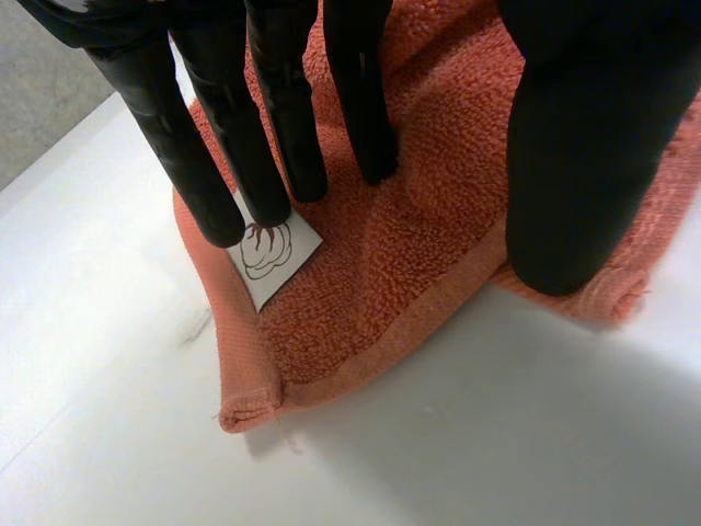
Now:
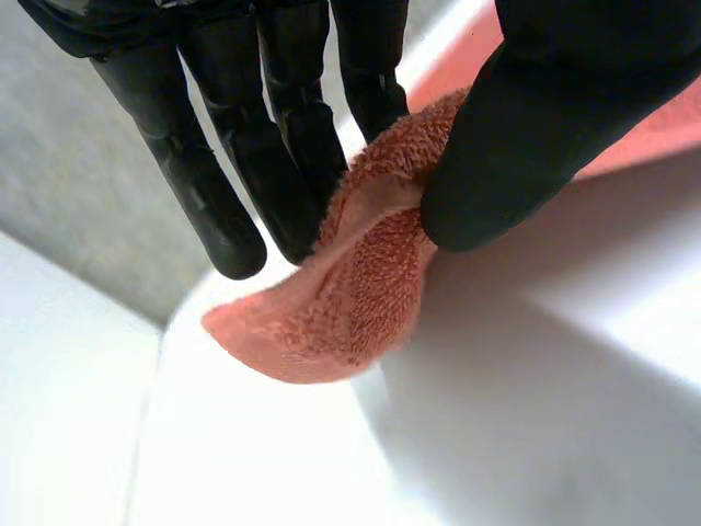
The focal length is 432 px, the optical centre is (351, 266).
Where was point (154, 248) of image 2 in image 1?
out of view
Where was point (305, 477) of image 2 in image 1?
[15, 366]
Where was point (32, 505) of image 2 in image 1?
out of view
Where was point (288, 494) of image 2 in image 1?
out of view
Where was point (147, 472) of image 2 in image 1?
out of view
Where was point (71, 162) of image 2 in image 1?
out of view
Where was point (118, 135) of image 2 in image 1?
out of view
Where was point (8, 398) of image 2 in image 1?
out of view
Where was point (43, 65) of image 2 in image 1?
out of view
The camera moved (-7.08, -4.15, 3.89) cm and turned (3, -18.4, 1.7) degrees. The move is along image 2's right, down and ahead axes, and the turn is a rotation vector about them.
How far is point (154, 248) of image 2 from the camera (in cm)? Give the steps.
Match in image 1: out of view, so can't triangulate
Depth ≈ 62.2 cm
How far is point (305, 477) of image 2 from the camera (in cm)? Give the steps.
Match in image 1: (15, 366)
Lens distortion: small
With the camera's turn undone = (15, 366) rotated by (-3, 18.4, -1.7) degrees = (198, 378)
Disparity in x = 198 − 305 = -107 px
Pixels from centre = 198 − 351 = -153 px
Depth = (focal length × move right − pixels from centre × move ahead) ÷ disparity = (432 × (-7.08) − (-153) × 3.89) ÷ (-107) = (-3058.56 − (-595.17)) ÷ (-107) = -2463.39 ÷ (-107) = 23.0 cm
